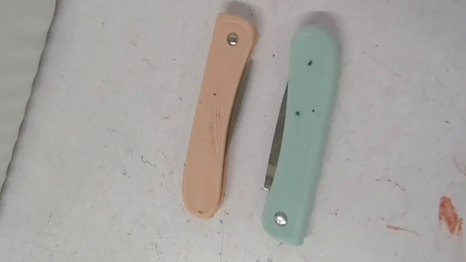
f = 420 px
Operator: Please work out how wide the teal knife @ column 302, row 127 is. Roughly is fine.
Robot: 1 inch
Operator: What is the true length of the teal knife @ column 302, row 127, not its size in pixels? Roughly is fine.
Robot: 4 inches
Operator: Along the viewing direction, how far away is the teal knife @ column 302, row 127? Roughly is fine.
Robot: 8 inches
